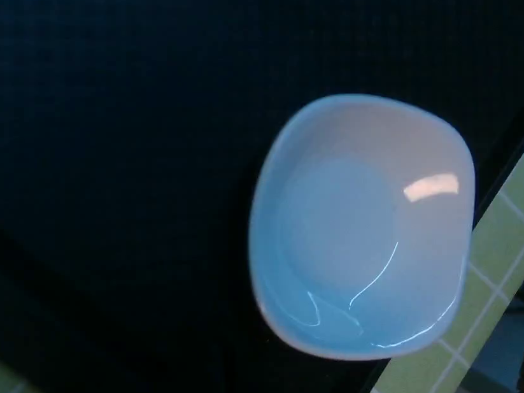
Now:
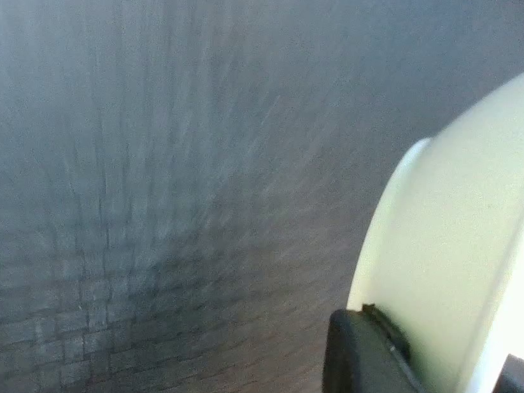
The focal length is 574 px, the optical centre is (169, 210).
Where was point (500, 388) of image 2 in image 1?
on the gripper
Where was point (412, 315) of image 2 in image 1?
moved
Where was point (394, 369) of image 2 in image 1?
on the gripper
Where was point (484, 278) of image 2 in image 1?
moved
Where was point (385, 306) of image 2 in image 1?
moved
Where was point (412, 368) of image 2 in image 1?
on the gripper
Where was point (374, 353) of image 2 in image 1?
on the gripper
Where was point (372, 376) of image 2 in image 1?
on the gripper
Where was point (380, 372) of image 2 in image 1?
on the gripper
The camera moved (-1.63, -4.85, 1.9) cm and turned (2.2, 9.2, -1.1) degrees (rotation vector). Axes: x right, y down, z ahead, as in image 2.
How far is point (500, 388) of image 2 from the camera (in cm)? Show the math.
Same point in image 1: it moves with the camera, so can't triangulate
Depth ≈ 8.7 cm
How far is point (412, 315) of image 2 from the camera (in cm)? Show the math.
Same point in image 1: it moved, so can't triangulate
Depth ≈ 10.4 cm
